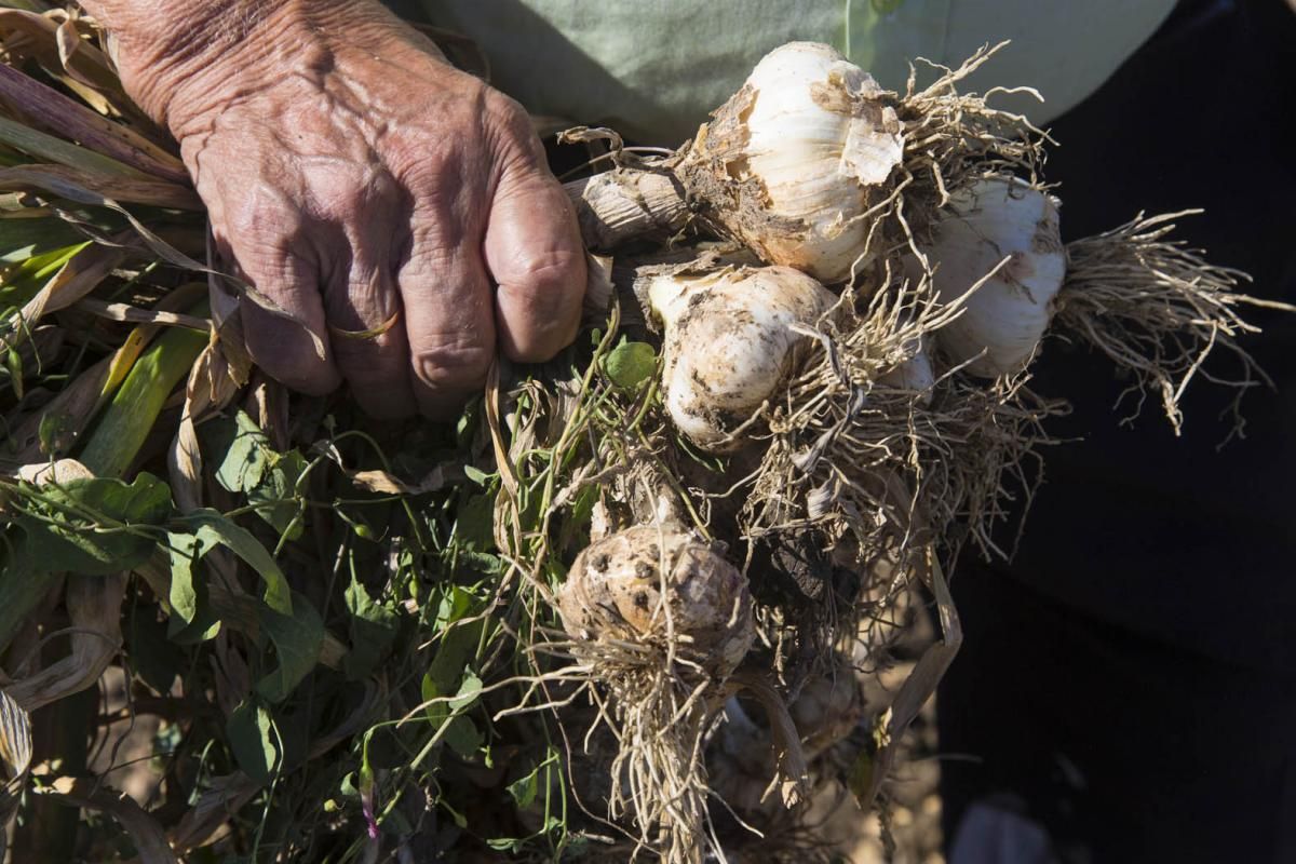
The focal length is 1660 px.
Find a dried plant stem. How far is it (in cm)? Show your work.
Location: (629, 205)
Edge pixels: (577, 210), (685, 199)
Span in pixels = sqrt((685 - 577)^2 + (210 - 199)^2) = 109 px
True span: about 3.0 cm
Depth = focal length * true span / span in pixels = 1660 * 3.0 / 109 = 45.7 cm
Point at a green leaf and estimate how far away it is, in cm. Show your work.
Location: (93, 524)
Edge pixels: (26, 534), (170, 511)
Span in pixels = sqrt((170 - 26)^2 + (534 - 511)^2) = 146 px
True span: about 3.6 cm
Depth = focal length * true span / span in pixels = 1660 * 3.6 / 146 = 40.9 cm
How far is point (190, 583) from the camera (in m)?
0.425
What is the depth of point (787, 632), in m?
0.481
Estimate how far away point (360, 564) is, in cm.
48.0
